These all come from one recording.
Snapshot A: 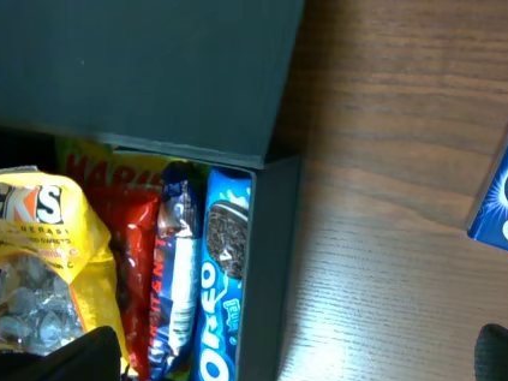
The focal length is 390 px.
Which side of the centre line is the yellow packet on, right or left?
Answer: left
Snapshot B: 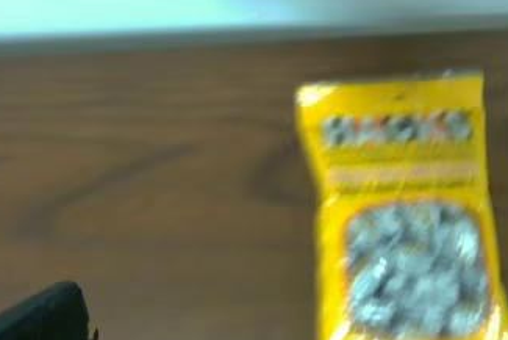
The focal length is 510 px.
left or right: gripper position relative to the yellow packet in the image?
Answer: left
